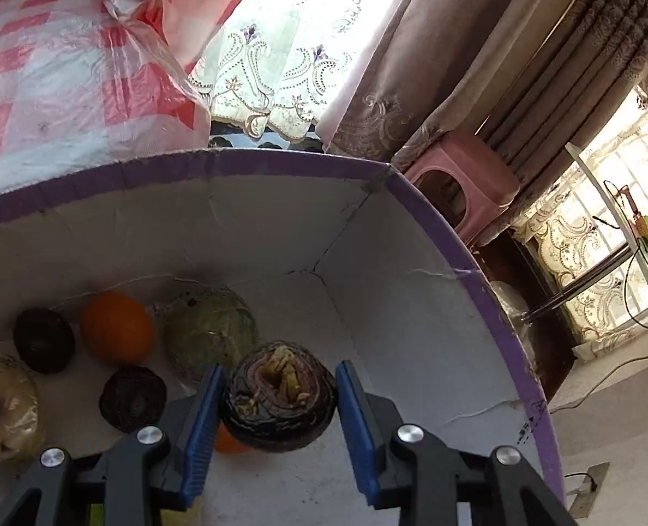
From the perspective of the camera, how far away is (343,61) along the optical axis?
88.5cm

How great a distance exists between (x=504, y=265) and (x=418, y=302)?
1542mm

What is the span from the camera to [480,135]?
1222 millimetres

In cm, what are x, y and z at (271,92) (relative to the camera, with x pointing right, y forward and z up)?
(-14.6, 93.4, 52.8)

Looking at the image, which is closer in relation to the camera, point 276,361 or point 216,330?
point 276,361

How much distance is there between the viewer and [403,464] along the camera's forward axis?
0.070 meters

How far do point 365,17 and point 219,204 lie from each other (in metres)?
0.908

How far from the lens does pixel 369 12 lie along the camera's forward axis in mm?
744

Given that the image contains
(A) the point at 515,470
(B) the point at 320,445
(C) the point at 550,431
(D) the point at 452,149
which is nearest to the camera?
(A) the point at 515,470

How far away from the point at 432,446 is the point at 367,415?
0.021 meters

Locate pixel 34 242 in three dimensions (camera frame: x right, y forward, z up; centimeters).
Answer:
(-12.8, 10.9, 1.2)

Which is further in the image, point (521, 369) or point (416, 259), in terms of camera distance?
point (416, 259)

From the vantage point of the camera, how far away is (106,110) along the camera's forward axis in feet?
0.432

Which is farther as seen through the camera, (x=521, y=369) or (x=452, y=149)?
(x=452, y=149)

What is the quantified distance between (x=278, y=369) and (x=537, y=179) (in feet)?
4.434

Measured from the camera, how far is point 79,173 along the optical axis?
105mm

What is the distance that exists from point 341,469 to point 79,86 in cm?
28.9

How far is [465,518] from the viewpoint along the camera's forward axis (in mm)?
163

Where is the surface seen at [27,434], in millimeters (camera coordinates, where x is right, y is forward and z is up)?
(-143, 99, -83)

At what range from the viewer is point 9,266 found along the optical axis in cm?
10.7

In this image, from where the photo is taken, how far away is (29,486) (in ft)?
0.130

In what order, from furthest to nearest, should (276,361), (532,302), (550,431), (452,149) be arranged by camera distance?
(532,302) > (452,149) > (550,431) > (276,361)

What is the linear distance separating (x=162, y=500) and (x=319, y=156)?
155 millimetres
